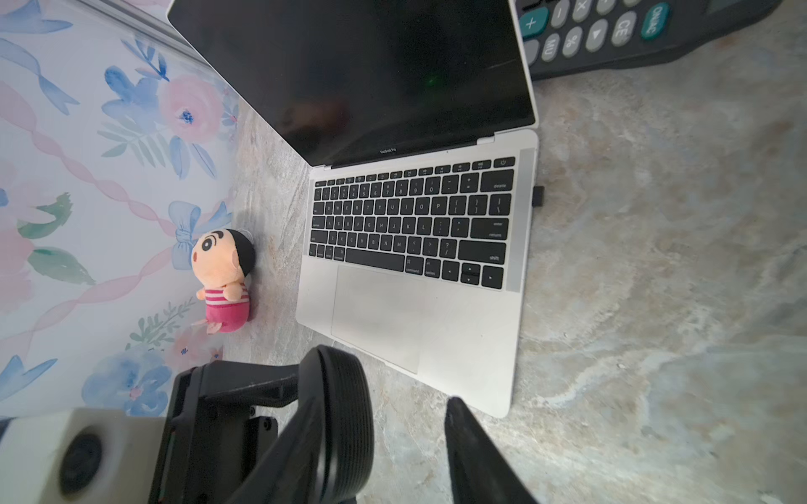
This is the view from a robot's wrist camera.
Which lateral direction decreases the gripper's distance from the silver laptop at column 436, row 332?
Answer: right
Say the gripper slides left. Does it end up farther from the tiny black wireless mouse receiver at column 539, row 197?
Answer: yep
Toward the tiny black wireless mouse receiver at column 539, row 197, does the silver laptop at column 436, row 332 need to move up or down in the image?
Answer: up
